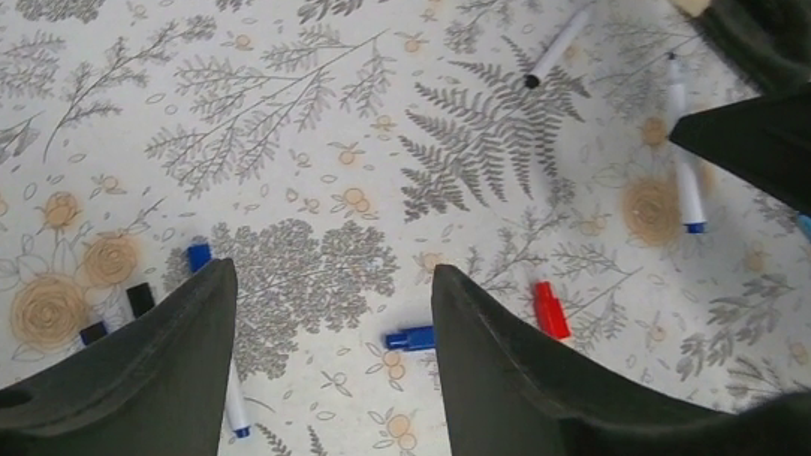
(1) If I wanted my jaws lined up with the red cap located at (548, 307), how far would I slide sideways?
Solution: Right 120 mm
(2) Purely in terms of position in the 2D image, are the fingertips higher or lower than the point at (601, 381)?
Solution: Higher
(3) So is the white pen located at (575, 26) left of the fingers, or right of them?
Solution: Right
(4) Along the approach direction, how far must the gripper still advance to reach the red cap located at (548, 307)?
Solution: Roughly 110 mm
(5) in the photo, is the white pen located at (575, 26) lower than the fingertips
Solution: No
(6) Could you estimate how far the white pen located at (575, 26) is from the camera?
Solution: Roughly 433 mm
